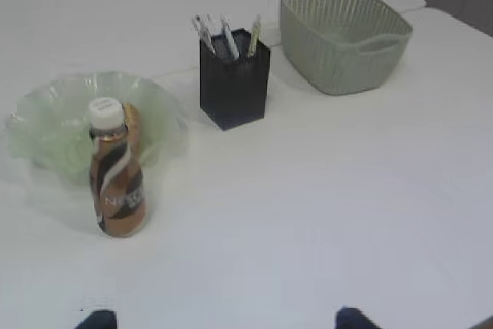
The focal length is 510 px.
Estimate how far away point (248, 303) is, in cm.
52.4
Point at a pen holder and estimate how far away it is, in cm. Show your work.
Pixel: (233, 85)
Edge pixels: (200, 79), (267, 79)
Apparent span = 267 − 200 = 67 px
Real span ≈ 9.4 cm
Depth = focal length × real span ÷ apparent span = 510 × 9.4 ÷ 67 = 71.6 cm
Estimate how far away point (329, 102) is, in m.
0.778
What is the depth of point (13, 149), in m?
0.604
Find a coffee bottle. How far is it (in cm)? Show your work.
Pixel: (117, 174)
Edge pixels: (90, 169), (140, 164)
Apparent span = √((140 − 90)² + (169 − 164)²) = 50 px
Real span ≈ 5.1 cm
Depth = focal length × real span ÷ apparent span = 510 × 5.1 ÷ 50 = 52.0 cm
